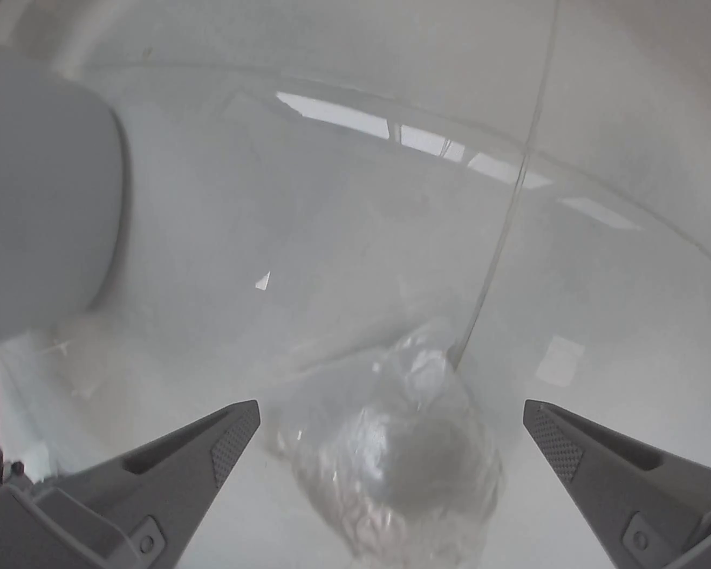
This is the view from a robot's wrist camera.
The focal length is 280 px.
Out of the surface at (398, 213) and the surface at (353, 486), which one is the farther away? The surface at (353, 486) is farther.
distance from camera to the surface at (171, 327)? Its depth is about 16.7 centimetres.
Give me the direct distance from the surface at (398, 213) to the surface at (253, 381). Around 13.0 centimetres.
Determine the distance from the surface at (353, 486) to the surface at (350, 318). roughly 11.5 centimetres
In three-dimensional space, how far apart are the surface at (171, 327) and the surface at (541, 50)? 28.5 centimetres
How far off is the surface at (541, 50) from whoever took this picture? It's 10.7 centimetres away.
